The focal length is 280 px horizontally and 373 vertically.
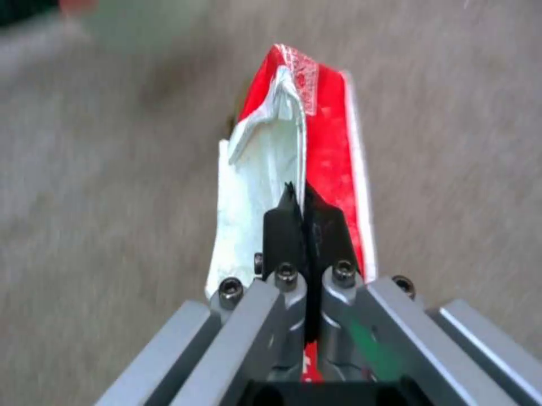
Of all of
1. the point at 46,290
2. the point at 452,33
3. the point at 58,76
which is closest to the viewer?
the point at 46,290

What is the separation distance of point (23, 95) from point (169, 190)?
0.853 ft

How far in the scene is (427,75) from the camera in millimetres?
482

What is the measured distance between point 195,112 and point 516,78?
0.565 meters

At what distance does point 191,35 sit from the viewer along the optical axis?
0.478 meters

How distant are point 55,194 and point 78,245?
0.069 meters

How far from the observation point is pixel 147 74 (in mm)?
439

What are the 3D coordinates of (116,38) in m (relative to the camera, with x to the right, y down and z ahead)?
(-0.263, -0.211, 0.463)

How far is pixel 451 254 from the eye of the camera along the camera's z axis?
1.192ft

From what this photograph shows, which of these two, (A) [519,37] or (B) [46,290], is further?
(A) [519,37]

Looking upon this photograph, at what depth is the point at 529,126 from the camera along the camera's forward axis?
1.489 feet

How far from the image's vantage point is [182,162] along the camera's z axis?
1.266ft

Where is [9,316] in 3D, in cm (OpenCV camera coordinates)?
(-28.9, 9.3, 30.2)

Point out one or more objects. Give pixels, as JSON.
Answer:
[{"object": "packet", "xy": [315, 146]}]

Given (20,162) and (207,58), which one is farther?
(207,58)

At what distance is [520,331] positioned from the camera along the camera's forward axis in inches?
13.10

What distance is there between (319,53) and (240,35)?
0.142 meters

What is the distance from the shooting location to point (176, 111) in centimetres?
41.6
